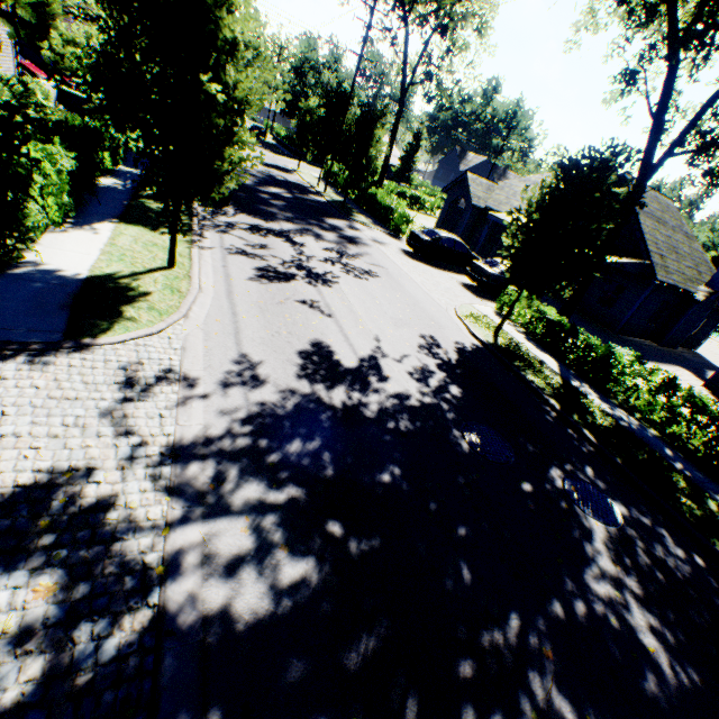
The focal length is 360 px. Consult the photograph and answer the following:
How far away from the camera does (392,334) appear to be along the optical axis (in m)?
10.3

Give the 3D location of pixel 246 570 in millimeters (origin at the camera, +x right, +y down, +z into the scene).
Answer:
(-1199, 2237, 3818)

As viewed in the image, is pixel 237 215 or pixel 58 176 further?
pixel 237 215

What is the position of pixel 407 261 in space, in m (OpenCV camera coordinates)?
(2.46, -5.06, 18.52)

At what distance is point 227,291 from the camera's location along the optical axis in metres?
9.14

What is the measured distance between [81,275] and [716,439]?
15.7 m

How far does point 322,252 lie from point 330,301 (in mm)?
4990

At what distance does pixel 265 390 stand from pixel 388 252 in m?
14.3

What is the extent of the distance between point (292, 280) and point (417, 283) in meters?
6.43

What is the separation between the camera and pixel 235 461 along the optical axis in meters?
4.90

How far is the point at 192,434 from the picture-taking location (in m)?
5.04

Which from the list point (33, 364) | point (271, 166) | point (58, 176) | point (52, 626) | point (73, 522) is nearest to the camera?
point (52, 626)

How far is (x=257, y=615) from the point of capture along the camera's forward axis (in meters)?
3.52

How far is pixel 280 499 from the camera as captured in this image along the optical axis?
4652 millimetres

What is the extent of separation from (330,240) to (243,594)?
15546 mm

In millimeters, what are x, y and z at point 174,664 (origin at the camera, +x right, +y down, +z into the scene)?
(-1552, 2562, 3020)

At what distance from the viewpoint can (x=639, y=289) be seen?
20031 millimetres

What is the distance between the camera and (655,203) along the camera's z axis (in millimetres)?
21812

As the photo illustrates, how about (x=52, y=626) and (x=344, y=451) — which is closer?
(x=52, y=626)

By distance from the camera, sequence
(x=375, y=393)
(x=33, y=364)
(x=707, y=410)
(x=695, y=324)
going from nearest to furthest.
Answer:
1. (x=33, y=364)
2. (x=375, y=393)
3. (x=707, y=410)
4. (x=695, y=324)

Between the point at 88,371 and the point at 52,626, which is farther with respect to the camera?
the point at 88,371

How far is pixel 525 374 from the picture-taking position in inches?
427

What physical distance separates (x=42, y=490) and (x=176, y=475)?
127 cm
